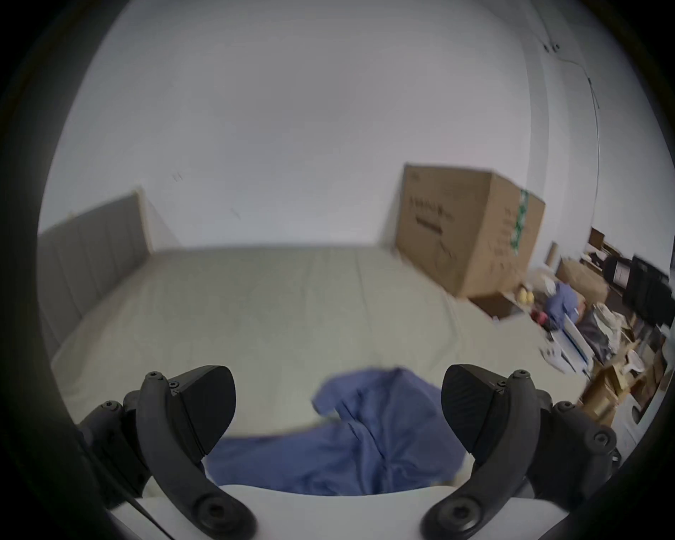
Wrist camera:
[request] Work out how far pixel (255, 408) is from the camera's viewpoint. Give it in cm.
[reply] about 29.9 cm
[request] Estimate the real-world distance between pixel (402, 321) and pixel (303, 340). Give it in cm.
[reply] about 29.3 cm
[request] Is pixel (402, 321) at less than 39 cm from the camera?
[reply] no
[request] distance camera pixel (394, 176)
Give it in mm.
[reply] about 1040 mm
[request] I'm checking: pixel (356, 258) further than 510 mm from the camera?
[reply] yes
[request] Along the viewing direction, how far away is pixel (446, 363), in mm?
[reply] about 426 mm
